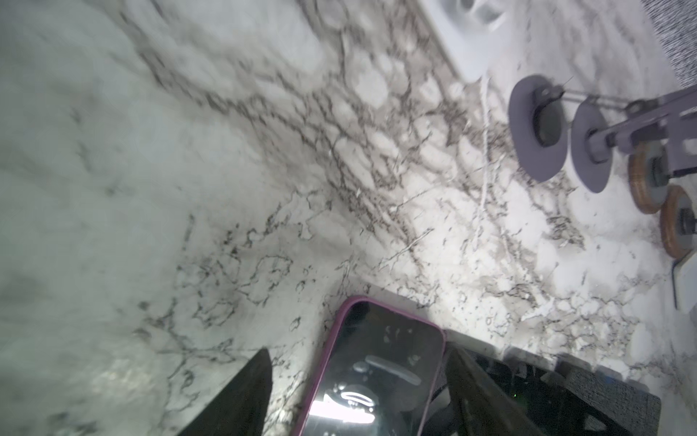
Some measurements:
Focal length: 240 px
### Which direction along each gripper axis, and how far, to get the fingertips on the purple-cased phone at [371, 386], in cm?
0.8 cm right, then 3.9 cm down, then 1.6 cm forward

